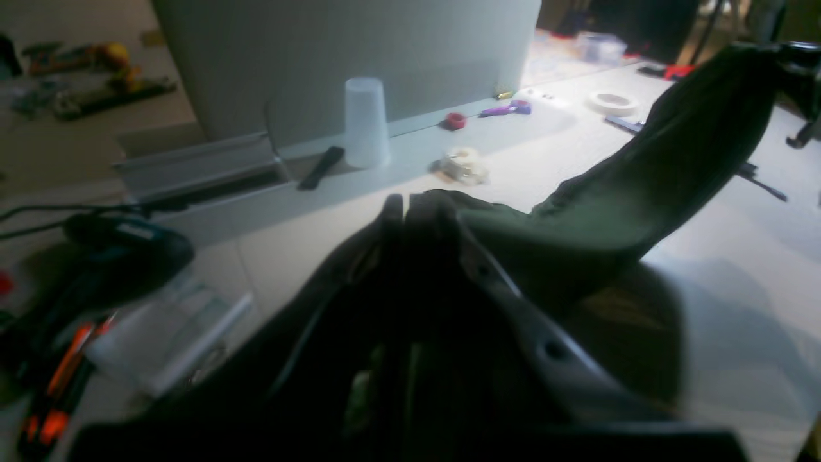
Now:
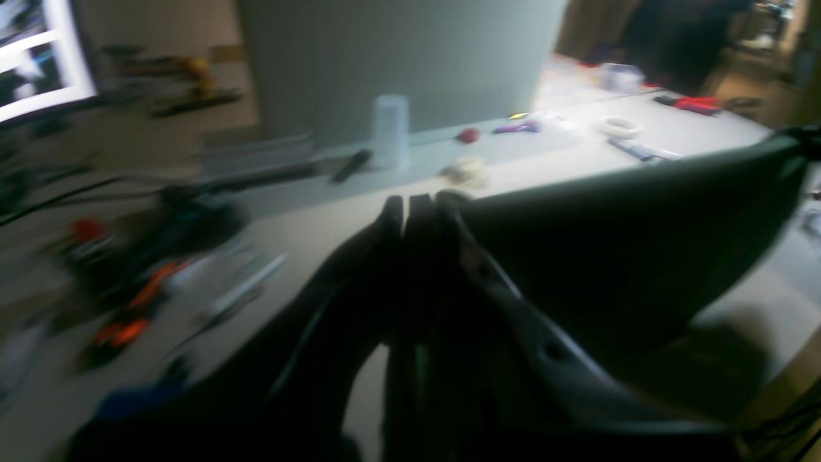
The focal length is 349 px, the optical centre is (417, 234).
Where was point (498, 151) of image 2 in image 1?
[490, 138]
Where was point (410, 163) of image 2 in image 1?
[393, 159]
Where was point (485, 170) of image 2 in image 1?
[481, 163]
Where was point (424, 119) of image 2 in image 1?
[401, 105]
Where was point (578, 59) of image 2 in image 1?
[551, 31]
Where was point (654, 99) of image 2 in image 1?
[640, 70]
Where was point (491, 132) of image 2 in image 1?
[477, 116]
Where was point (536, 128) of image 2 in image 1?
[525, 109]
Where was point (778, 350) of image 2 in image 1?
out of view
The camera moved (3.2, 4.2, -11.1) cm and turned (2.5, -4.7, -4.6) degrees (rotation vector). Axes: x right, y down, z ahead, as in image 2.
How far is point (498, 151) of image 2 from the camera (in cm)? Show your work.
Match in image 1: (490, 138)
Lens distortion: small
Without the rotation = (490, 138) rotated by (-2.5, 4.7, 4.6) degrees = (526, 160)
Shift in x = 526 − 498 = 28 px
Pixels from centre = 526 − 417 = 109 px
Depth = (focal length × move right − pixels from centre × move ahead) / shift = (349 × 3.2 − 109 × (-11.1)) / 28 = (1116.8 − (-1209.9)) / 28 = 2326.7 / 28 = 83.1 cm
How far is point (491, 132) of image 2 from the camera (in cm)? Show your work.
Match in image 1: (477, 116)
Lens distortion: small
Without the rotation = (477, 116) rotated by (-2.5, 4.7, 4.6) degrees = (515, 137)
Shift in x = 515 − 491 = 24 px
Pixels from centre = 515 − 417 = 98 px
Depth = (focal length × move right − pixels from centre × move ahead) / shift = (349 × 3.2 − 98 × (-11.1)) / 24 = (1116.8 − (-1087.8)) / 24 = 2204.6 / 24 = 91.9 cm
